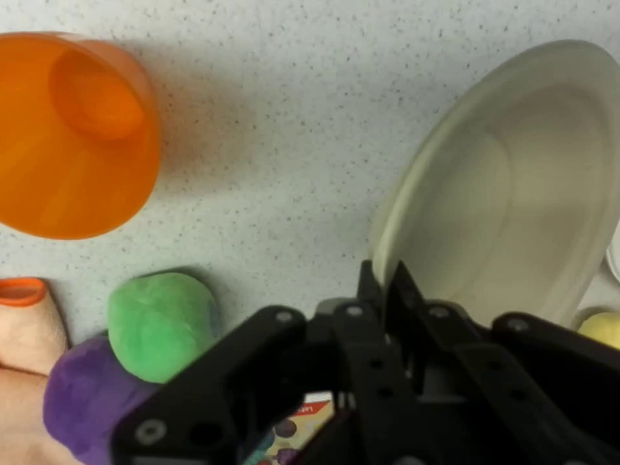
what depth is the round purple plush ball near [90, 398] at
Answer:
0.26 m
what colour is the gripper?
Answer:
Black
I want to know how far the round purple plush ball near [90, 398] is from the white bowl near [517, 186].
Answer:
0.25 m
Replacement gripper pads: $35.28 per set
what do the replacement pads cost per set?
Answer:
$35.28
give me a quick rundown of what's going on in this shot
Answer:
A robot-style gripper has the rim of a pale bowl between its fingers, tilting it over a speckled surface. An orange cup is off to the left, with soft green and purple plush items below it. Part of a colourful printed item shows behind the gripper.
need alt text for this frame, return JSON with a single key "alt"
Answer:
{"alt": "Wrist-camera view of a gripper holding a tilted bowl above a speckled tabletop, with a cup and soft toys nearby"}
